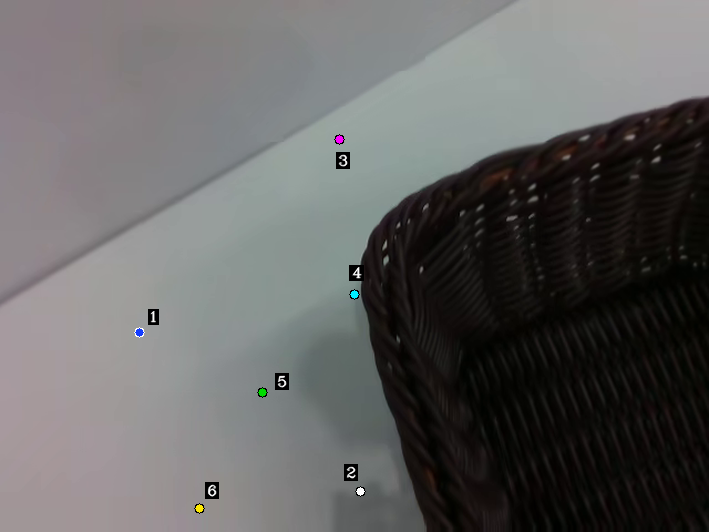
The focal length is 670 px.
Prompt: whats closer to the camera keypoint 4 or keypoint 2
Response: keypoint 2

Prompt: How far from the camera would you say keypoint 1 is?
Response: 44.9 cm

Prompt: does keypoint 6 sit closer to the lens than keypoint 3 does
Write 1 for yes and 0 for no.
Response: 1

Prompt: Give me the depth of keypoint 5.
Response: 41.5 cm

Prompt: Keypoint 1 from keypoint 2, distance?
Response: 18.0 cm

